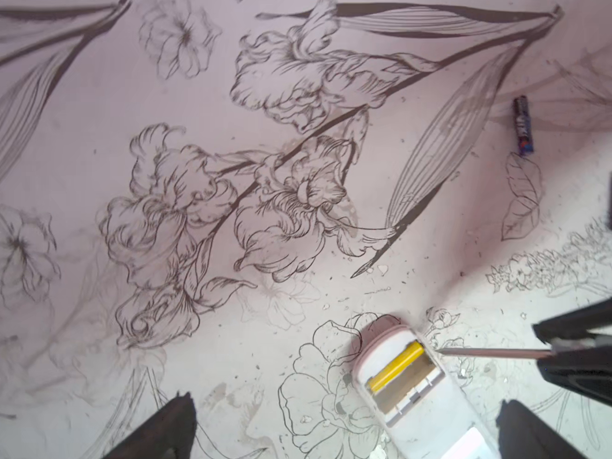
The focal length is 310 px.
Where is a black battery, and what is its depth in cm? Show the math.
Position in the image: (523, 125)
Endpoints: (519, 95), (525, 156)
Size in pixels = sqrt((525 - 519)^2 + (156 - 95)^2) = 61 px
Actual size: about 4.5 cm
Distance from the camera = focal length * actual size / size in pixels = 310 * 4.5 / 61 = 22.9 cm
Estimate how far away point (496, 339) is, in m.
0.230
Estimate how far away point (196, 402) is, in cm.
20.5
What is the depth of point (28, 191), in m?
0.208
